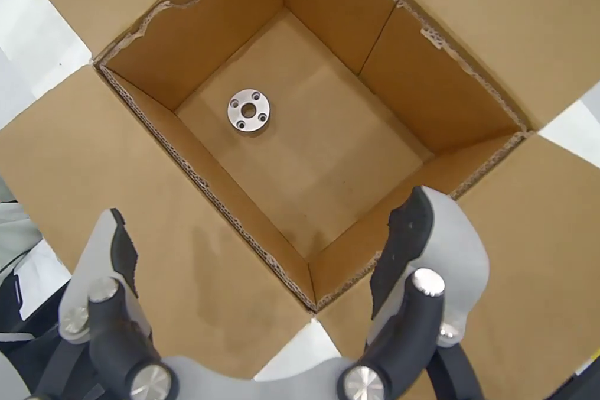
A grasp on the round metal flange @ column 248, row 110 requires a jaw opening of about 0.06 meters.
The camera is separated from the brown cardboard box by 0.24 meters.
